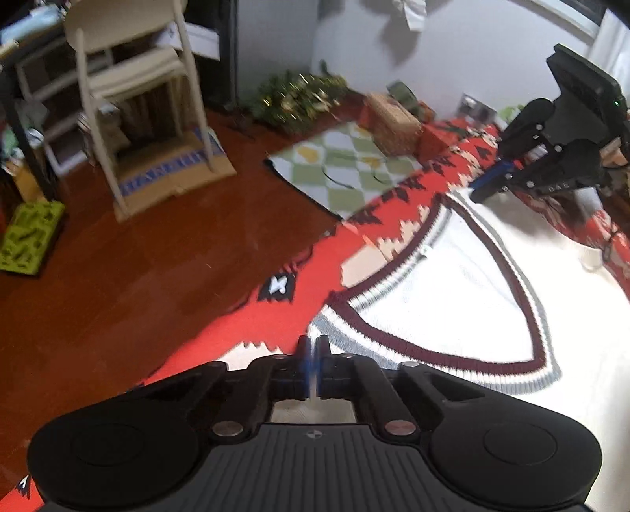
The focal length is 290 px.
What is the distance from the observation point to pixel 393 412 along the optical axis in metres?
0.07

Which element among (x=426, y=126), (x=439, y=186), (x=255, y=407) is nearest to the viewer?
(x=255, y=407)

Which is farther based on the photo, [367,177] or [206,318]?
[367,177]

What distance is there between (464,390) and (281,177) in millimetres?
1025

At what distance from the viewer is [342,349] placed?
17.0cm

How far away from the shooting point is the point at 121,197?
0.80 metres

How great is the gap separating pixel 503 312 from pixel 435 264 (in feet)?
0.23

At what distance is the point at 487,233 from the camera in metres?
0.24

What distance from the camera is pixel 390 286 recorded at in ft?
0.67

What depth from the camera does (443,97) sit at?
1093 mm

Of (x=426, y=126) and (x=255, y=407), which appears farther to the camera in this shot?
(x=426, y=126)

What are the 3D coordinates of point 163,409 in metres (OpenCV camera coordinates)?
(-0.039, 0.035, 0.062)

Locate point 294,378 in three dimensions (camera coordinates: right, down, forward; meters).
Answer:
(-0.008, 0.037, 0.101)

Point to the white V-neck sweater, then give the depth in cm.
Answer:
(452, 284), 20.6 cm

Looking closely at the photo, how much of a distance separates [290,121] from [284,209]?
50.5 cm

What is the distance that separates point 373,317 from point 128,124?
1.33 meters

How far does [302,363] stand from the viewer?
0.360 feet

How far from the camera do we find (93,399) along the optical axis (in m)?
0.55
